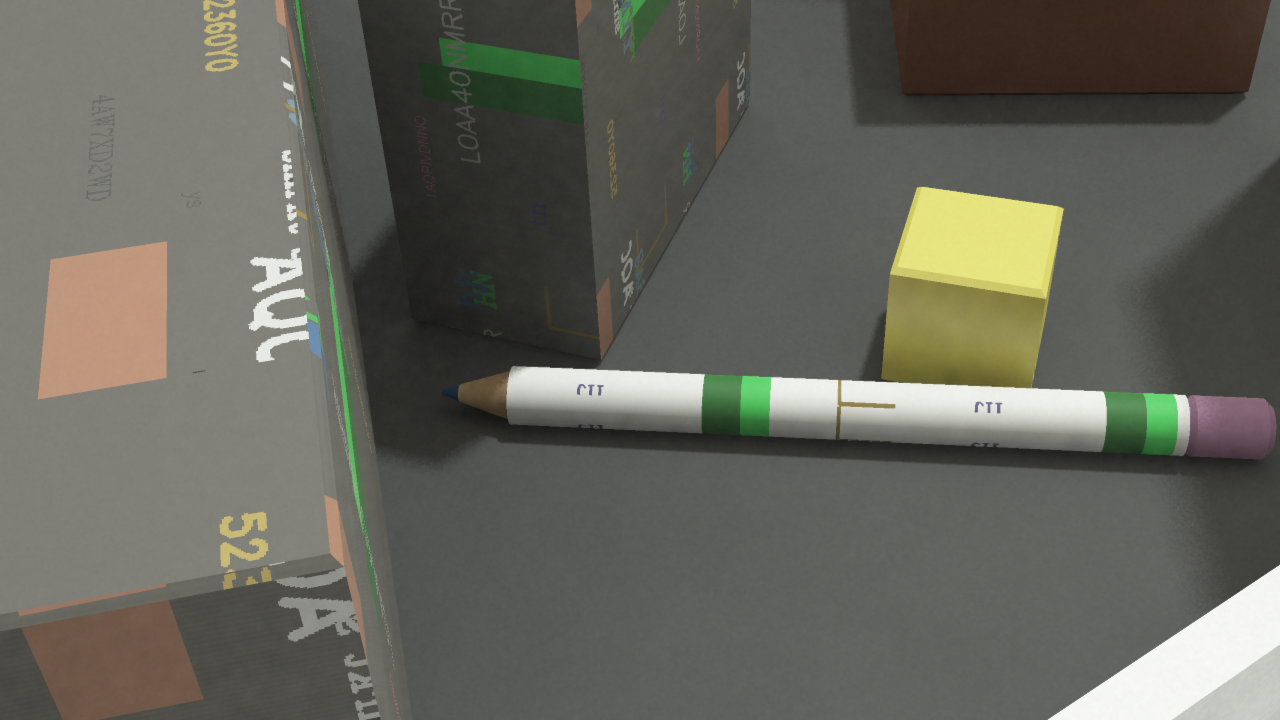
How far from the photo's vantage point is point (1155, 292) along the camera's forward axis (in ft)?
0.799

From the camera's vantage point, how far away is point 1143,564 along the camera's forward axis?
204mm

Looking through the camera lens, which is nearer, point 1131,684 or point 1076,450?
point 1131,684

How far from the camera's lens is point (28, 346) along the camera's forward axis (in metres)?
0.133

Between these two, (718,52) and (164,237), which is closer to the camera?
(164,237)

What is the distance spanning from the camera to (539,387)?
22.1cm

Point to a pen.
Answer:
(878, 411)

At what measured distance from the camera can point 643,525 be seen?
0.212 m

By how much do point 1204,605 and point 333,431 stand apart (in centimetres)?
11.8

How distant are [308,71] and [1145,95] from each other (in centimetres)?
14.9

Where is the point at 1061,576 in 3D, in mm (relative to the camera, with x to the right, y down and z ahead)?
(53, 27, 203)

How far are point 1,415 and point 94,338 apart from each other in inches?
0.41

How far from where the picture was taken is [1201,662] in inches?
6.38

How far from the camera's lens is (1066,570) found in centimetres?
20.3

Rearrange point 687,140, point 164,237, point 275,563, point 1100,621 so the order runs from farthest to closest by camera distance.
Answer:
point 687,140 → point 1100,621 → point 164,237 → point 275,563

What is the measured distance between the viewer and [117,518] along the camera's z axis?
118 mm

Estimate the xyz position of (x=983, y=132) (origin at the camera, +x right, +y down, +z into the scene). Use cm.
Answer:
(5.9, -3.9, 27.7)

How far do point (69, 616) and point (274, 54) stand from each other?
0.074m
